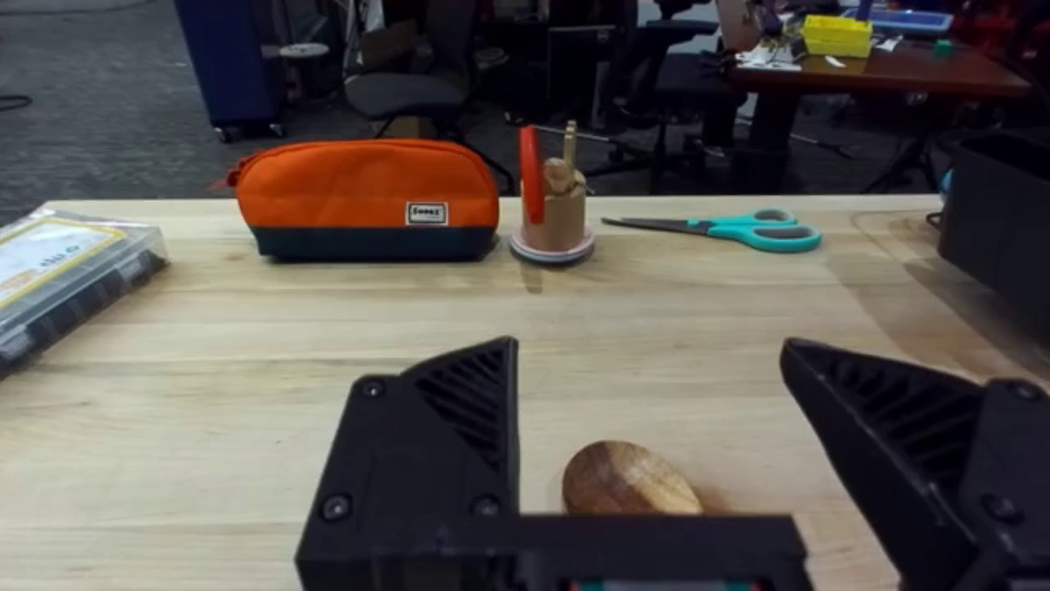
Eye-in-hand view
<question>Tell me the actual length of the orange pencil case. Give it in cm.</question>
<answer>23.0</answer>
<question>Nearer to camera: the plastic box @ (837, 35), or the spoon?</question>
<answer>spoon</answer>
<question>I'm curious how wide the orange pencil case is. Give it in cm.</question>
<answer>10.4</answer>
